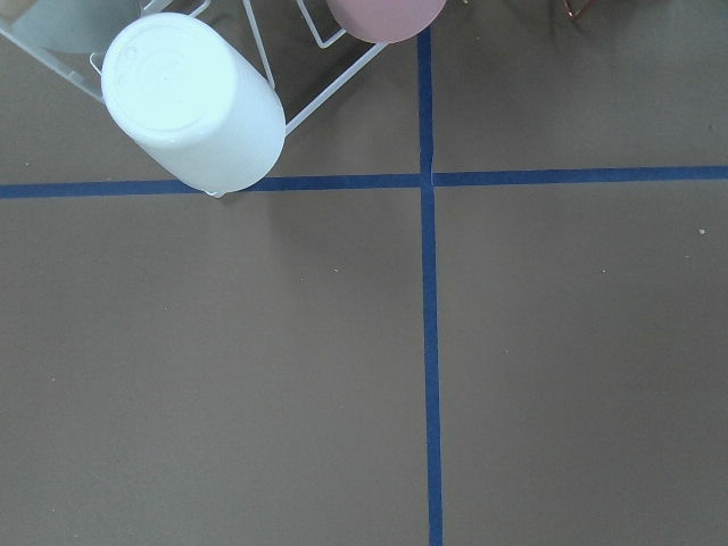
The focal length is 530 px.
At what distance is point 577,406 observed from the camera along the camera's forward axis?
38.2 cm

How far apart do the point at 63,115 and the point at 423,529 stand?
39.7cm

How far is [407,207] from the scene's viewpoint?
1.249ft

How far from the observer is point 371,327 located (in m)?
0.382

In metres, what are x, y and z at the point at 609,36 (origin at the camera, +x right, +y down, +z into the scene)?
(0.175, -0.171, 0.377)

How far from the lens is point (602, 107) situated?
1.241 ft

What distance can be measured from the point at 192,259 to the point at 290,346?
9.4 centimetres

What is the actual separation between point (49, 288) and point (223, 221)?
0.136 meters

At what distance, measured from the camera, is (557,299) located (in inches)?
15.00

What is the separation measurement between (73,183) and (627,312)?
0.410m

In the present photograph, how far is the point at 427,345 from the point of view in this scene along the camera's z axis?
0.382 meters

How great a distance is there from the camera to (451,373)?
0.383 meters

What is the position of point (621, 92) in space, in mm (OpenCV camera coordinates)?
(184, -131, 378)

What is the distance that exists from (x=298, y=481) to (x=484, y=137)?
11.13 inches

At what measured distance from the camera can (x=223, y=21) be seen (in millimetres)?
377

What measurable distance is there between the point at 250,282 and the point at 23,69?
0.739 ft

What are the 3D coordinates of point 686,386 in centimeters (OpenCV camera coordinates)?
(23.3, 8.0, 38.1)

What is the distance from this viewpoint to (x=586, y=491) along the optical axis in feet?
1.258
